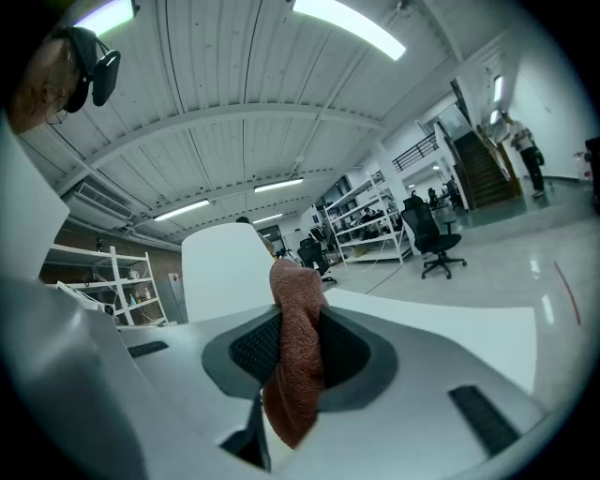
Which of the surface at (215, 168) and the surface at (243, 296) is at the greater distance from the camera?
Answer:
the surface at (215, 168)
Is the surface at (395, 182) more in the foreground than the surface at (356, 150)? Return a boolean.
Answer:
true
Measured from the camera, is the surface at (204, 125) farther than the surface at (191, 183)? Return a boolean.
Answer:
false
